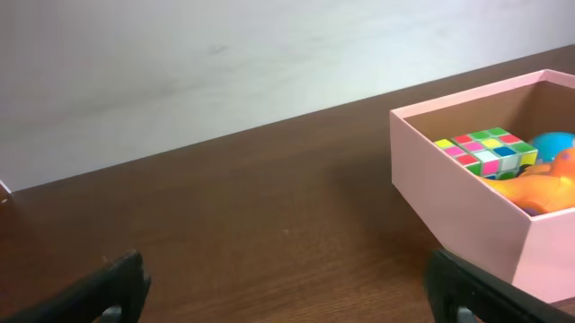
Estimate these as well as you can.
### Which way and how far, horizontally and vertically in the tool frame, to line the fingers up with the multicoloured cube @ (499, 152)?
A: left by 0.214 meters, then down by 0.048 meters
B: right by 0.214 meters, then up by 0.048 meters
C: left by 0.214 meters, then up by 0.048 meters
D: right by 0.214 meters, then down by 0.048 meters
D

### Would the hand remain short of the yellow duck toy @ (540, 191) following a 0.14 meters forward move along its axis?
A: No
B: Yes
A

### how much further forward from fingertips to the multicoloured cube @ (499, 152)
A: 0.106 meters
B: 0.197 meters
B

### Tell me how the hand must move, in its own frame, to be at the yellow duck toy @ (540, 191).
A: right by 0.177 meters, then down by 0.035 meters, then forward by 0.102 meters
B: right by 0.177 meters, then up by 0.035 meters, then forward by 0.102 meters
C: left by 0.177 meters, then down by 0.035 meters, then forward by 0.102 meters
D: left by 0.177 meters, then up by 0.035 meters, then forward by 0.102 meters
A

